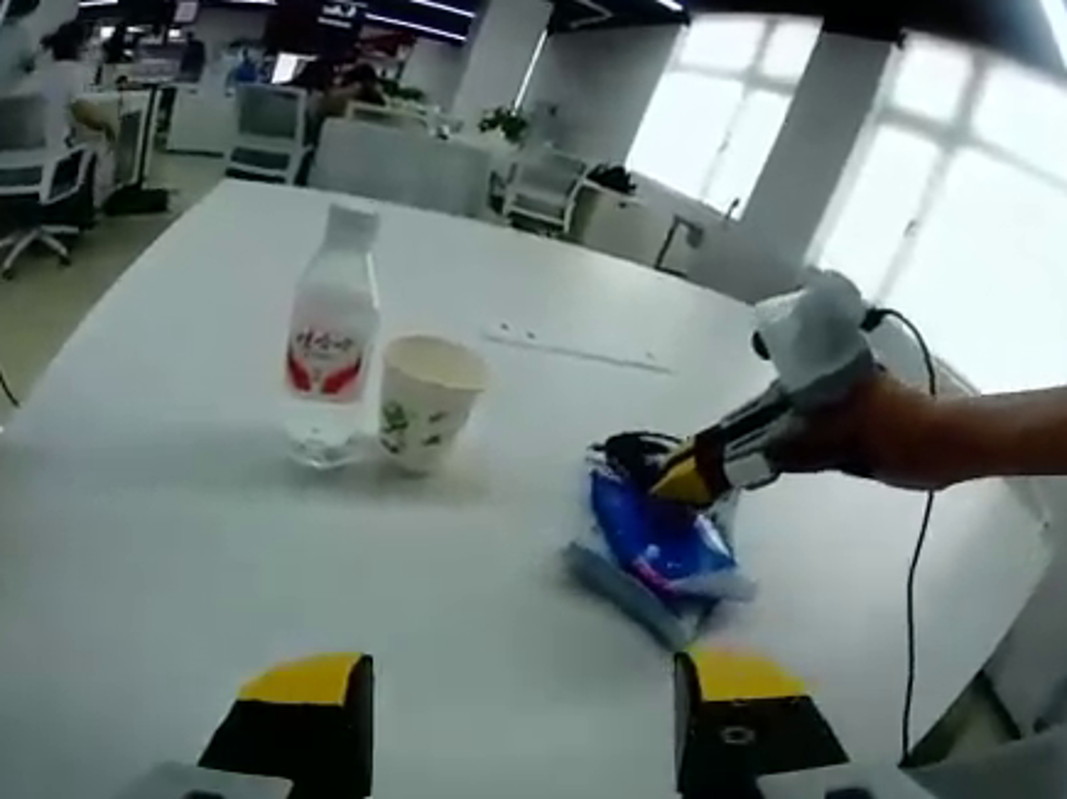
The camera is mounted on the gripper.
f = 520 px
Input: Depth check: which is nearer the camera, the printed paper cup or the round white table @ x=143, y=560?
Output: the round white table
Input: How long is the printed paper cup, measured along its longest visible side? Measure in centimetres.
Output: about 9.5 cm
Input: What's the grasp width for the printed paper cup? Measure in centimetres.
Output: about 6.0 cm
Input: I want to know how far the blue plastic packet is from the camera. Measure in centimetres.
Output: about 34.3 cm
